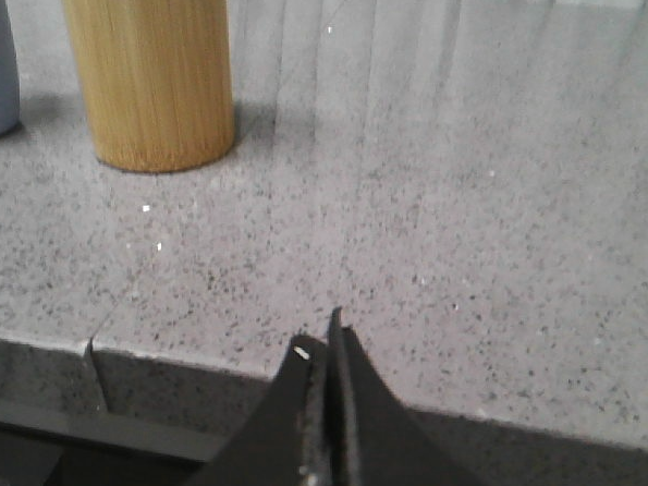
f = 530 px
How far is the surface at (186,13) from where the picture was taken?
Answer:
25.0 cm
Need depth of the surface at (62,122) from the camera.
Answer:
33.7 cm
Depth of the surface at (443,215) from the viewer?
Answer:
26.6 cm
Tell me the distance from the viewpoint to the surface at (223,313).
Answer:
20.4 cm
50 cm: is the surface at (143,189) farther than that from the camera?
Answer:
No
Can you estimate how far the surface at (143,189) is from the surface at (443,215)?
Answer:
15.3 cm
